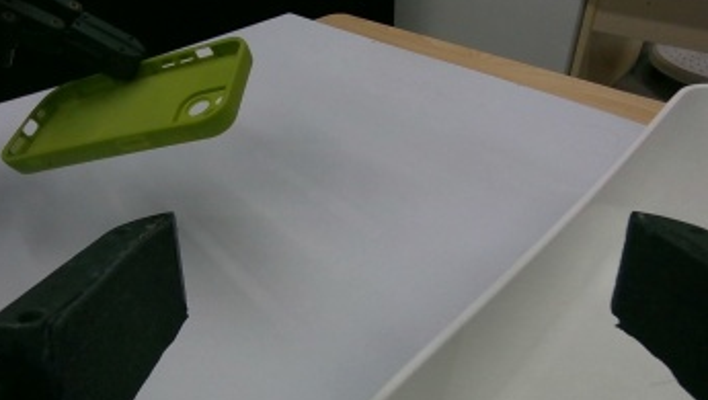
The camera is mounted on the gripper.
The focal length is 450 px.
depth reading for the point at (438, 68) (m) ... 0.504
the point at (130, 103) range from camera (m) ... 0.272
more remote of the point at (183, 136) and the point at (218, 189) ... point at (218, 189)
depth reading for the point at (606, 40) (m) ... 1.505
